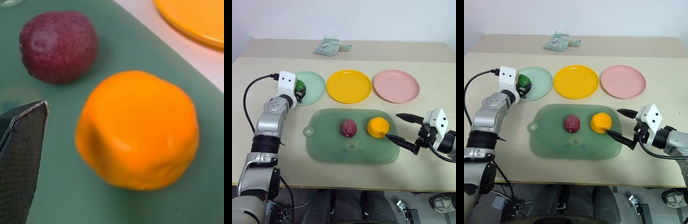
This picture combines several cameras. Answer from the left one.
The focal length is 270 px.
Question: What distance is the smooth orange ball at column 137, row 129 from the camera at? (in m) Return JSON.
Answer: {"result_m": 0.139}

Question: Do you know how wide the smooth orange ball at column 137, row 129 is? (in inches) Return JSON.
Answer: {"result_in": 2.7}

